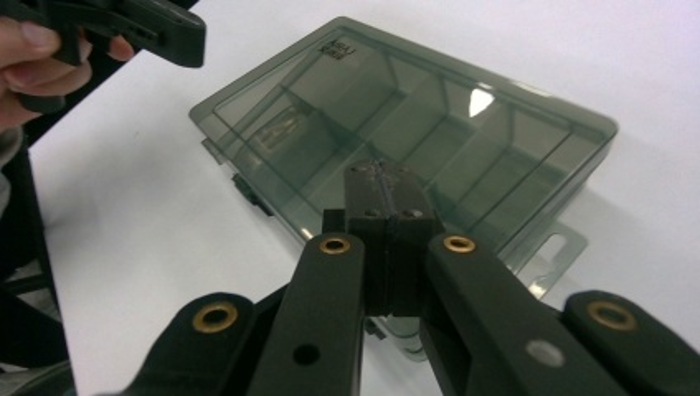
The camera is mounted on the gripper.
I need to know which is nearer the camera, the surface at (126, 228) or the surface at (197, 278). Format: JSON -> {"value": "surface at (197, 278)"}
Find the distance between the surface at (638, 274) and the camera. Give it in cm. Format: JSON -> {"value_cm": 16.4}
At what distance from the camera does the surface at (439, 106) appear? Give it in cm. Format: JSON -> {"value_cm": 23.8}
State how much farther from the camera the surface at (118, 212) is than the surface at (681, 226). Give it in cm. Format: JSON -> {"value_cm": 16.1}
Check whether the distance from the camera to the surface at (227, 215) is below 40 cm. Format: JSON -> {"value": true}
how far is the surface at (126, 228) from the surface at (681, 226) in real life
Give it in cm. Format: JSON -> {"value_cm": 38.0}
